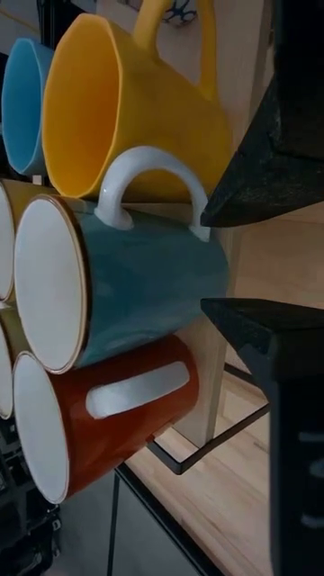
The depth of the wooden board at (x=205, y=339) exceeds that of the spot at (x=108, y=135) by 36 mm.
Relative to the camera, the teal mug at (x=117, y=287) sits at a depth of 134 mm.
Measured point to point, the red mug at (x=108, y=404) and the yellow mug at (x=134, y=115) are 138 mm apart.
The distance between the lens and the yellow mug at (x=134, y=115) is 128 mm.
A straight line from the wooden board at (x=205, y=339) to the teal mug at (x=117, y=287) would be 119 mm long.
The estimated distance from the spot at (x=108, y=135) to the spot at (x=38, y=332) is 136 mm.
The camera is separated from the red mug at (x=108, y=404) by 148 mm.
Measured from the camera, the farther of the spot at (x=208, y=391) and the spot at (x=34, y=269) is the spot at (x=208, y=391).
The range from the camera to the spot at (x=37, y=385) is 194 mm.
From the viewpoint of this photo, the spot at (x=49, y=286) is 158 mm away.
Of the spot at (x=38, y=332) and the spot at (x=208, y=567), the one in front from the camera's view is the spot at (x=38, y=332).
